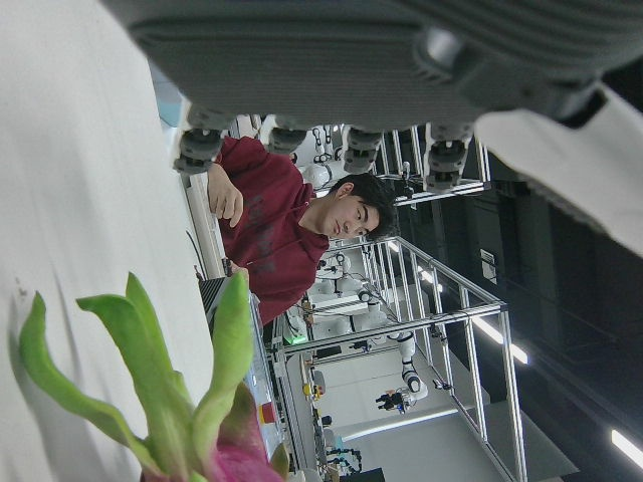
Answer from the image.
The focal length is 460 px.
The point at 250,41 lies at roughly 8.3 cm from the camera.
The point at 354,14 lies at roughly 7.8 cm from the camera.
The point at 301,187 lies at roughly 146.7 cm from the camera.
The point at 445,174 lies at roughly 20.1 cm from the camera.
The point at 287,62 lies at roughly 8.8 cm from the camera.
